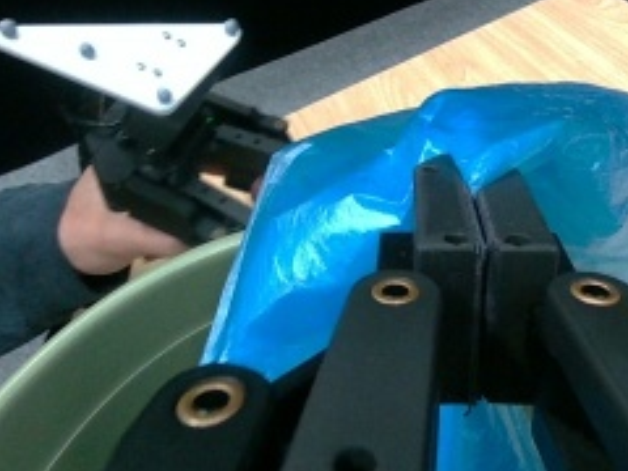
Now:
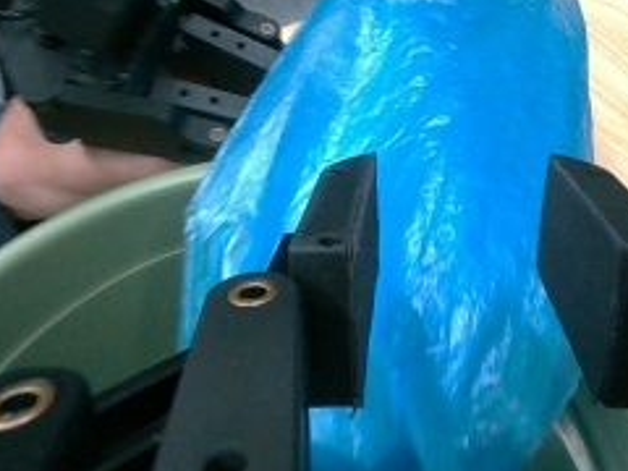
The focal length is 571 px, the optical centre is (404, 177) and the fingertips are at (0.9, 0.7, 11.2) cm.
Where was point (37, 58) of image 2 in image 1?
[116, 154]
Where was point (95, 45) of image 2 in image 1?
[159, 146]
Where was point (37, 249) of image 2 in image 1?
[118, 309]
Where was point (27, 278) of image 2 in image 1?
[110, 336]
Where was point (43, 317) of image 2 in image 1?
[121, 375]
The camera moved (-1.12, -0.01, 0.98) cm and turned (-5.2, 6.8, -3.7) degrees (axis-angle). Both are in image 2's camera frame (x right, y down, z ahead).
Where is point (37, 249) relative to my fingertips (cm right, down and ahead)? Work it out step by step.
In image 1: (118, 309)
Lens distortion: small, but the point shifts too little to triangulate reliably
Estimated depth: about 17.6 cm
Right of the camera = (x - centre x) * depth / focal length = (37 - 404) * 17.6 / 571 = -11.3 cm
Down from the camera = (y - centre y) * depth / focal length = (249 - 177) * 17.6 / 571 = 2.2 cm
Offset = (right, down, depth) - fingertips = (-11.3, 2.2, 17.6) - (0.9, 0.7, 11.2) = (-12.2, 1.5, 6.4) cm
Is that point where the fingertips would close? no
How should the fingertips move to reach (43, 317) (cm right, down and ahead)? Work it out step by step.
In image 1: (121, 375)
Lens distortion: small
Without the rotation = (121, 375) rotated by (5.2, -6.8, 3.7) degrees = (29, 309)
Disparity in x = 29 - 43 = -14 px
Pixels from centre = 29 - 404 = -375 px
Depth = (focal length * move right - pixels from centre * move ahead) / disparity = (571 * (-1.12) - (-375) * 0.98) / (-14) = (-639.52 - (-367.5)) / (-14) = -272.02 / (-14) = 19.4 cm
Right of the camera = (x - centre x) * depth / focal length = (43 - 404) * 19.4 / 571 = -12.3 cm
Down from the camera = (y - centre y) * depth / focal length = (317 - 177) * 19.4 / 571 = 4.8 cm
Offset = (right, down, depth) - fingertips = (-12.3, 4.8, 19.4) - (0.9, 0.7, 11.2) = (-13.2, 4.1, 8.2) cm
Is that point where the fingertips would close? no
